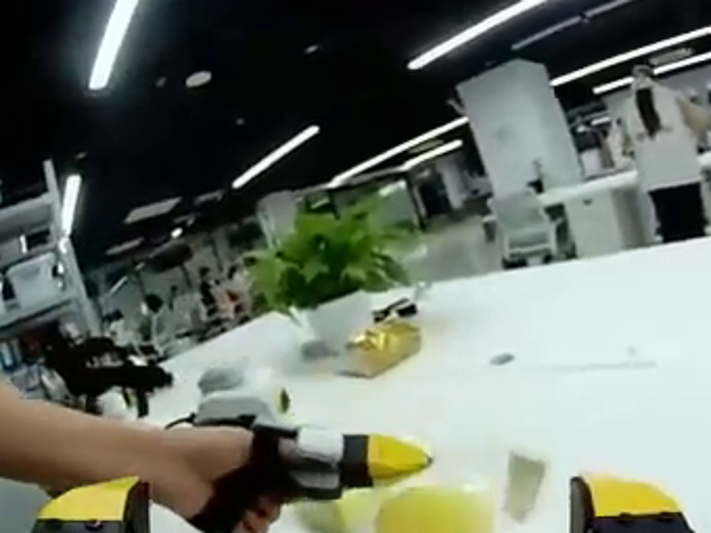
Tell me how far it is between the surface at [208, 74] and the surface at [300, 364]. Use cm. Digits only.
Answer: 328.1
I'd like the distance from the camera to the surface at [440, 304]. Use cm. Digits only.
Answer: 116.7
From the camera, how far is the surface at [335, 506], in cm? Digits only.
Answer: 35.9
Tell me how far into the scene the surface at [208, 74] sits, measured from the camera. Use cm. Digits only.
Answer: 344.9
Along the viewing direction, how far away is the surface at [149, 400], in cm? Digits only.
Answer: 117.4
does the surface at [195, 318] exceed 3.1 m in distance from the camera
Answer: yes
